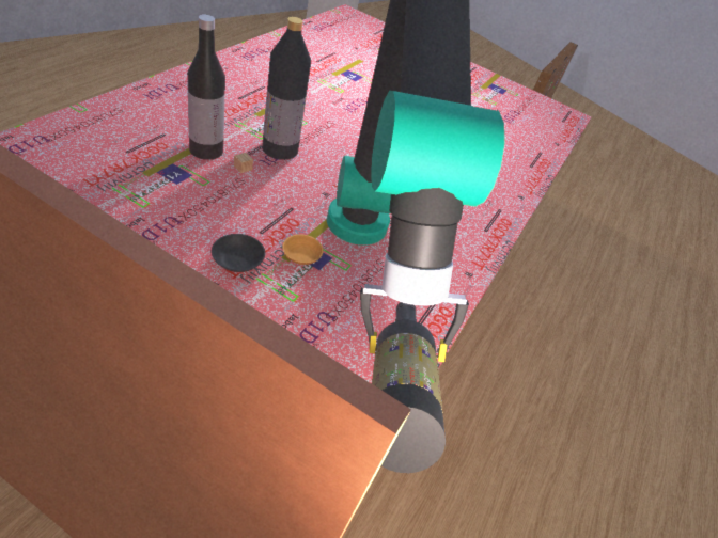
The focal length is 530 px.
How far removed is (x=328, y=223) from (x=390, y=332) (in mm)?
519

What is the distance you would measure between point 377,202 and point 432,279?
1.645ft

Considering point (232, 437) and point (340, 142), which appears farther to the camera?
point (340, 142)

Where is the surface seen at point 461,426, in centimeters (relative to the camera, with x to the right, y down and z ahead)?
(33.9, 52.2, 174.5)

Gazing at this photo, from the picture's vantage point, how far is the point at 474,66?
1.891 metres

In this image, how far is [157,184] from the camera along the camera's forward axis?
111.1cm

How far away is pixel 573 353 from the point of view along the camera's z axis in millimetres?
2074

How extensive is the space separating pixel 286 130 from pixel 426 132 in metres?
0.766

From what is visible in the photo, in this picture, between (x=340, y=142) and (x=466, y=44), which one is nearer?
(x=466, y=44)

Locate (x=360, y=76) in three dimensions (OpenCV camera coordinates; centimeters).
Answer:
(0.5, -60.4, 164.9)

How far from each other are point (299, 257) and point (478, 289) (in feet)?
1.223

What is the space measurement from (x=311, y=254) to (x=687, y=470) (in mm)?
1616

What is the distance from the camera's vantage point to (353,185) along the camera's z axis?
1021 millimetres

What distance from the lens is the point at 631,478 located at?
1739 mm

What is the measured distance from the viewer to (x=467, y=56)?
586 millimetres

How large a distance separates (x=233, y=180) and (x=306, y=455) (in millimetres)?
887

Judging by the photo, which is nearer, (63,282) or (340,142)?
(63,282)

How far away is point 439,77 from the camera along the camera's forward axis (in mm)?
545

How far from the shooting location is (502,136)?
0.513 m

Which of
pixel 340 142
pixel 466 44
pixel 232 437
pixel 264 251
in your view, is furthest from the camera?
pixel 340 142

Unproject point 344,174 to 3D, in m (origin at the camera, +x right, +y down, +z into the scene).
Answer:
(-0.028, -0.183, 1.015)

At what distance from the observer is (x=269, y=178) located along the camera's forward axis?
1201mm

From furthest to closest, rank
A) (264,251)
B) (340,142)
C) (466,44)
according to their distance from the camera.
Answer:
1. (340,142)
2. (264,251)
3. (466,44)
